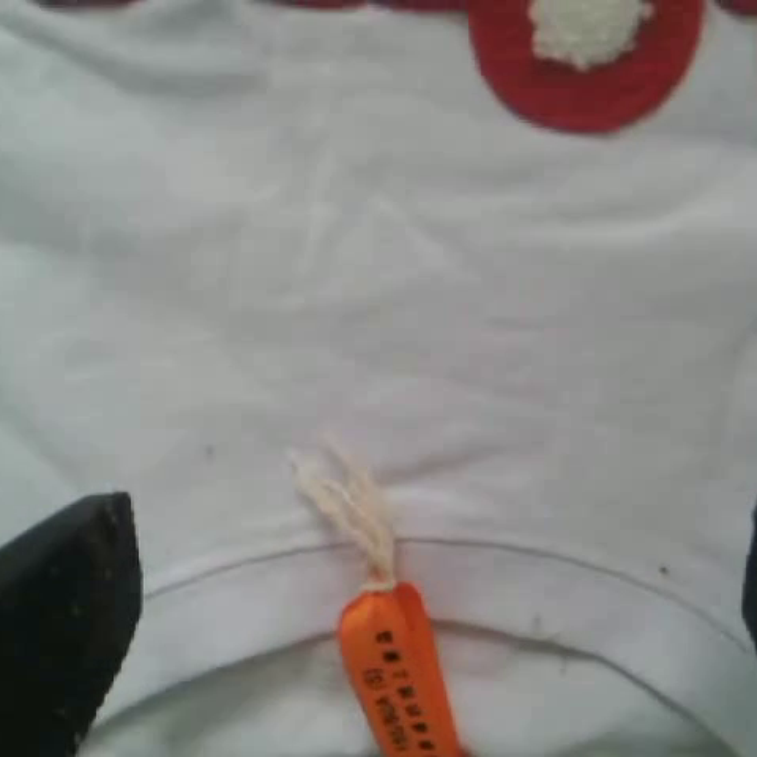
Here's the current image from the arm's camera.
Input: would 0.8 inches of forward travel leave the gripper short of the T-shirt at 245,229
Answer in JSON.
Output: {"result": true}
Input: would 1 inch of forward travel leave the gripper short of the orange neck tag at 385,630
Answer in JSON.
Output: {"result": false}
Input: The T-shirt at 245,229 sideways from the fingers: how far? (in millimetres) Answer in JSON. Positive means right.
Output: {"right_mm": -37}
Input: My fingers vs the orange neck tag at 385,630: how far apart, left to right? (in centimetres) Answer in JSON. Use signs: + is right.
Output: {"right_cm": -1.2}
